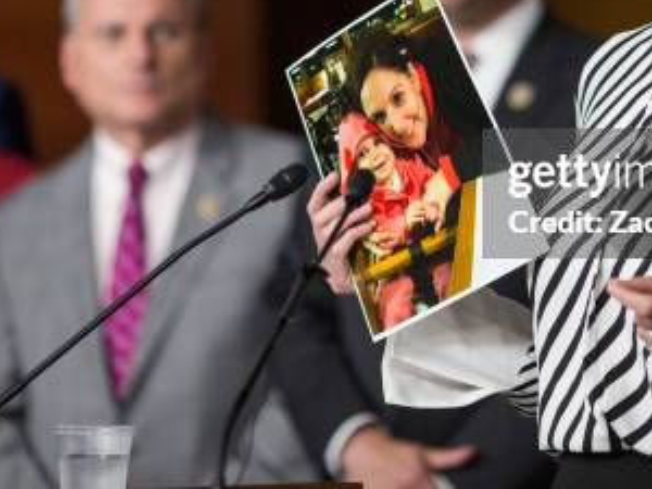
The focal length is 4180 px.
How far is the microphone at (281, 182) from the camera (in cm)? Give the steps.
Edge pixels: (262, 197), (308, 167)
Real size across the view: about 5.8 cm
Size in the image = sqrt((308 - 262)^2 + (197 - 167)^2) = 55 px
Depth = focal length * real size / size in the image = 4180 * 5.8 / 55 = 440.8 cm
